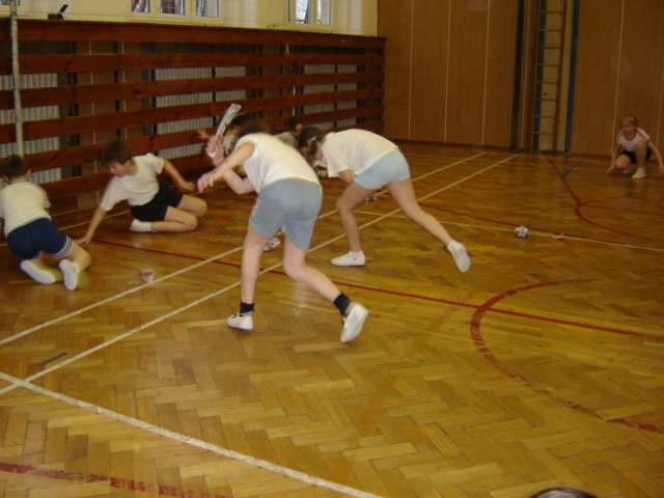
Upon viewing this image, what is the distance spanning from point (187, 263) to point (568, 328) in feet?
8.93

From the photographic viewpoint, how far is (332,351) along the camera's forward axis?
13.0 ft

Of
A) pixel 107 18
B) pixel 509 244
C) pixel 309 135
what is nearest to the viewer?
pixel 309 135

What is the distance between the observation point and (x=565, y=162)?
450 inches

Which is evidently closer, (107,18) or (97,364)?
(97,364)

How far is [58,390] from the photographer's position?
3457 millimetres

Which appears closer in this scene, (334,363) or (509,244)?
(334,363)

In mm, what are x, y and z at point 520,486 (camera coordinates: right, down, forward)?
(660, 831, 2701)

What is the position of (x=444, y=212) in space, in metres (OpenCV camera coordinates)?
(1.11, -0.36, 7.59)

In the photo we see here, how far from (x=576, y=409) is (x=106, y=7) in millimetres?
6570

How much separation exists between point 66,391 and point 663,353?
9.61 feet

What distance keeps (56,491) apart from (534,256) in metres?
4.15

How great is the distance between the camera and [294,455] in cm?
290

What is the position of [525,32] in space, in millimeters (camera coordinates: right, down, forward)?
(3120, -3488, 12430)

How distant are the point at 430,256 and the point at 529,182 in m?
4.11

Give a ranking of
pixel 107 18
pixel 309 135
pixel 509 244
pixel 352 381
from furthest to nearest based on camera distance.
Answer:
1. pixel 107 18
2. pixel 509 244
3. pixel 309 135
4. pixel 352 381

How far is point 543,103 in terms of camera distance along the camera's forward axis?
41.5 feet

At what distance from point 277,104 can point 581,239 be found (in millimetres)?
5081

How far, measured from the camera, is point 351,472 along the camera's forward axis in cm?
279

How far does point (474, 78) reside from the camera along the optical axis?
1302 centimetres

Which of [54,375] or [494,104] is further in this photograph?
[494,104]

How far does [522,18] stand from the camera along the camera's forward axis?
40.6 ft

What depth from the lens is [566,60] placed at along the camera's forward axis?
12289 mm
